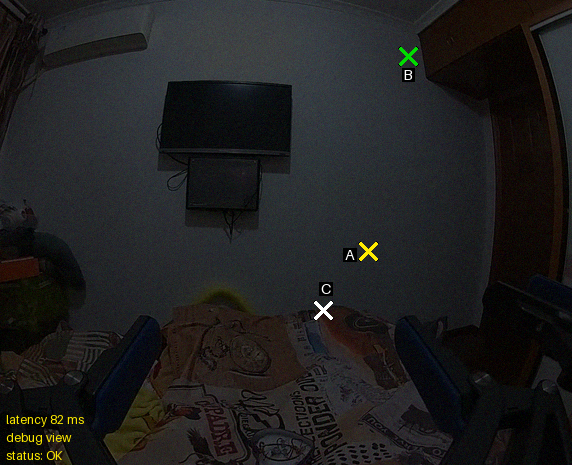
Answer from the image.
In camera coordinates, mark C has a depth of 1.04 meters.
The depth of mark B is 1.71 meters.
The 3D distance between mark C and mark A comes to 0.82 meters.
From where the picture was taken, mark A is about 1.74 meters away.
